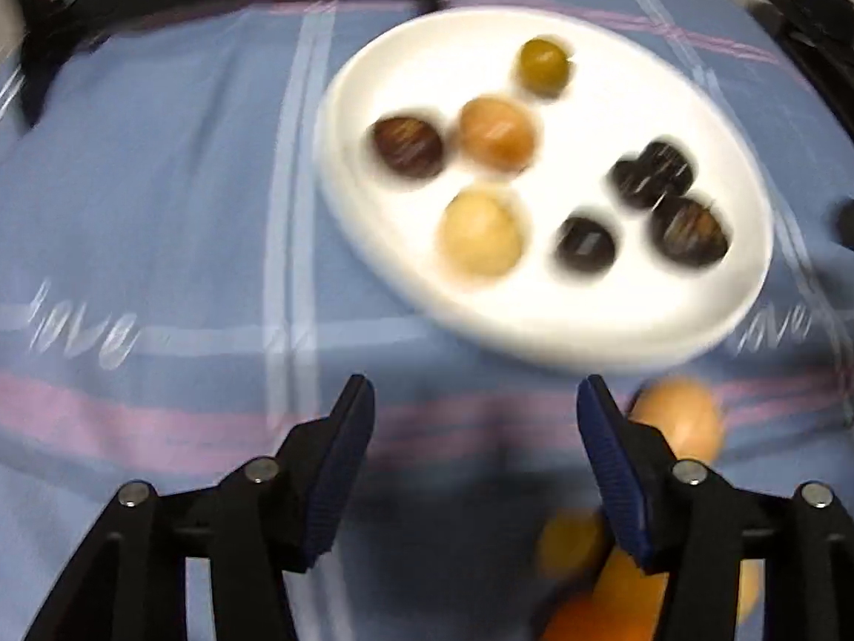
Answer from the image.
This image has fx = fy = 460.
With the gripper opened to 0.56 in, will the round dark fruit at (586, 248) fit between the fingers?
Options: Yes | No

No

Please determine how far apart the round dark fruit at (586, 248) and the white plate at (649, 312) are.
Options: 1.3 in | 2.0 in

2.0 in

